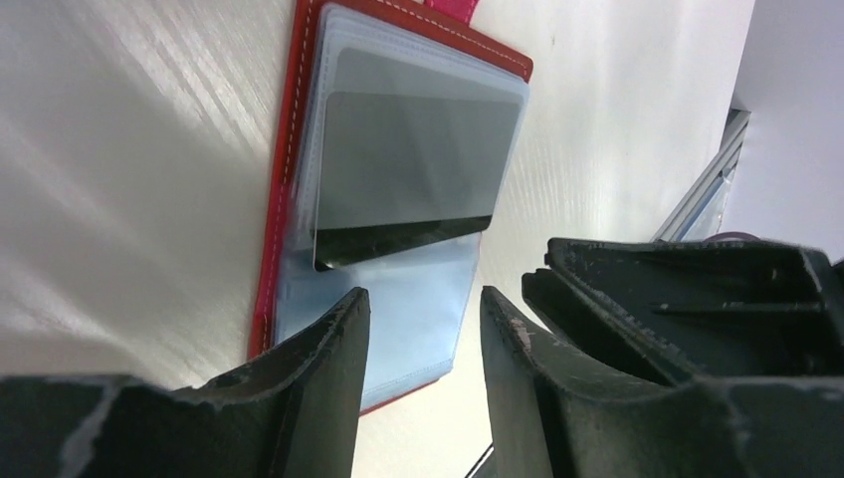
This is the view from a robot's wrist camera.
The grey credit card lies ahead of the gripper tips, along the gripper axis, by 3.4 centimetres.
